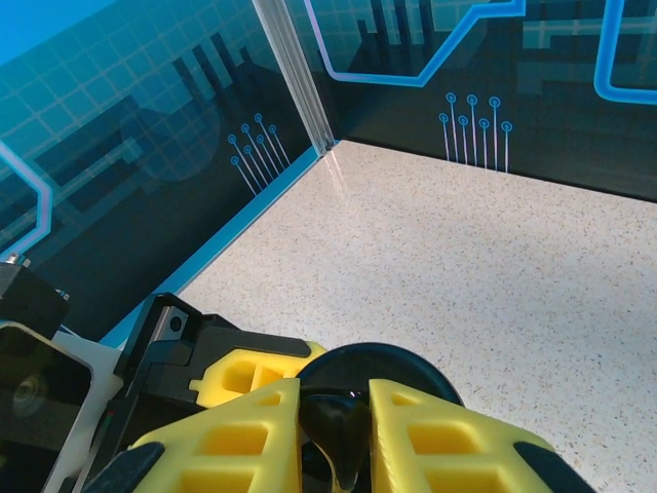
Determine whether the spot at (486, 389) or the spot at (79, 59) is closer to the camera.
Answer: the spot at (486, 389)
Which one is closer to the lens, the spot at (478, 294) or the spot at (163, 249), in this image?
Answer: the spot at (478, 294)
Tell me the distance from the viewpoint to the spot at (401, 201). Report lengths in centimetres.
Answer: 70.5 centimeters
